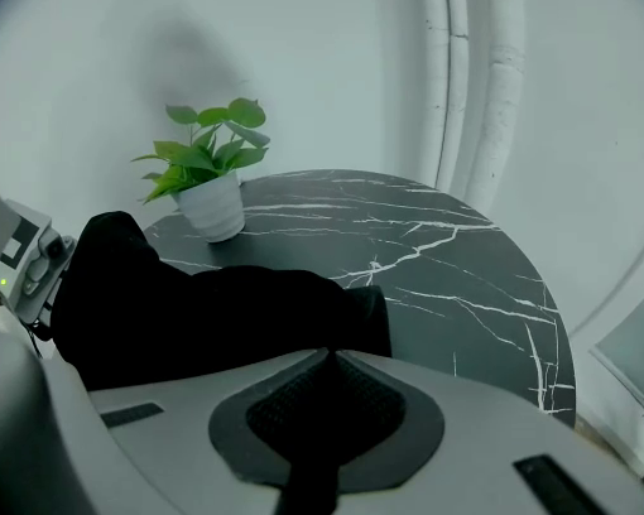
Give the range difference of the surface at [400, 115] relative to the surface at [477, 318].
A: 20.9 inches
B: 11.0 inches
A
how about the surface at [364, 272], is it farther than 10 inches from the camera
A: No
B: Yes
A
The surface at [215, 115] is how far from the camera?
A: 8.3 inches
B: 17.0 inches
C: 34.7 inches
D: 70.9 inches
A
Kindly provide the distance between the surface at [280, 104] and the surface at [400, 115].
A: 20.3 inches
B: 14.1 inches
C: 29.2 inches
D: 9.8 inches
A
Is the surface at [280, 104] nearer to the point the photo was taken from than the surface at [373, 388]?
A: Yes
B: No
B
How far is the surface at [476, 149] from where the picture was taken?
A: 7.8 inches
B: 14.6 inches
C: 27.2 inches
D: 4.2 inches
B
